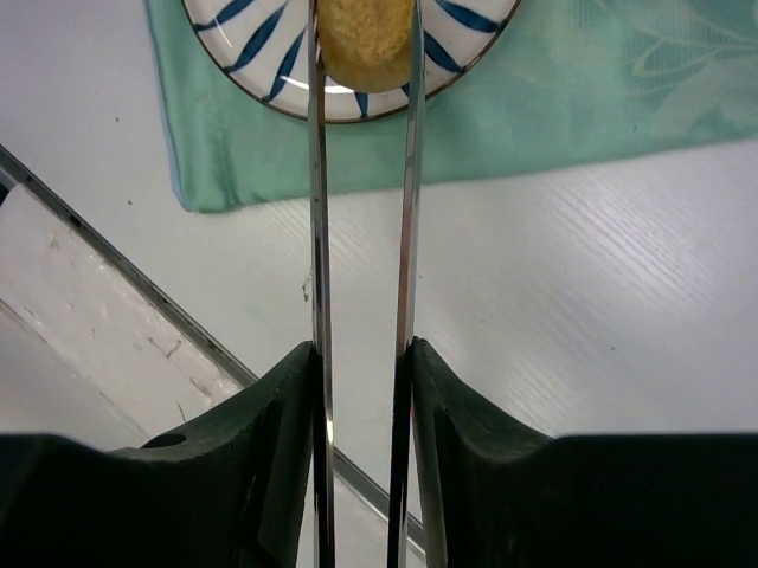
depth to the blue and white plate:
10.4 inches
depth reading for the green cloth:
9.3 inches
